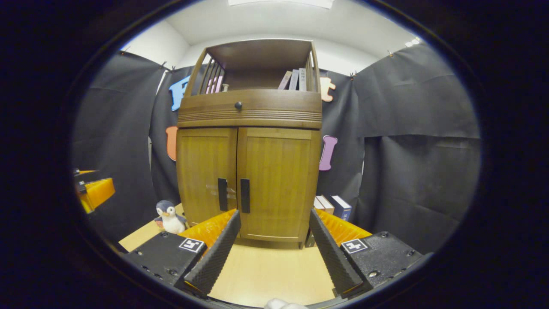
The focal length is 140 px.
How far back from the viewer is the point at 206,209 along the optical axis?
487 mm

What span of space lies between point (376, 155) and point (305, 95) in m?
0.799

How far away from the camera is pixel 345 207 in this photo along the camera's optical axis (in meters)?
0.477

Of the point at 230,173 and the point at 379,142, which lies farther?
the point at 379,142

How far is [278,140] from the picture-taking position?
44.3 centimetres

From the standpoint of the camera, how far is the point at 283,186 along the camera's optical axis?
45.7 cm

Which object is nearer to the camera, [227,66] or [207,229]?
[207,229]

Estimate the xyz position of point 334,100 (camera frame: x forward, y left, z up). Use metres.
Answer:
(1.006, -0.502, 0.556)

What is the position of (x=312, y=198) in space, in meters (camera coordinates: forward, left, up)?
(0.455, -0.130, -0.163)

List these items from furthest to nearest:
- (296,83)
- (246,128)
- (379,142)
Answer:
(379,142) → (296,83) → (246,128)

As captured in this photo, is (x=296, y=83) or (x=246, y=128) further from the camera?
(x=296, y=83)

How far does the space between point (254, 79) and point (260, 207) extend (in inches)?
35.50

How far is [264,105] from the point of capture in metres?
0.431

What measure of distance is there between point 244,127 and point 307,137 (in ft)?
0.702

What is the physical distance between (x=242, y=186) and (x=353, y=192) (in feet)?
3.371

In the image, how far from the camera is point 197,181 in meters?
0.472

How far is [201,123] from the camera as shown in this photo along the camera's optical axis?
438 mm

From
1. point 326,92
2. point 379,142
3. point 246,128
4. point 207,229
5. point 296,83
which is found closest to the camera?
point 207,229

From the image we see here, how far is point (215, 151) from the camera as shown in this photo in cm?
45.6

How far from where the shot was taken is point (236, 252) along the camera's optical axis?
466 millimetres

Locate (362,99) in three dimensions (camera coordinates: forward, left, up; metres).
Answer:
(0.923, -0.755, 0.575)

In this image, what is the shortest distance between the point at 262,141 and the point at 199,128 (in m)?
0.249

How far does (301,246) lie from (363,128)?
1055 mm
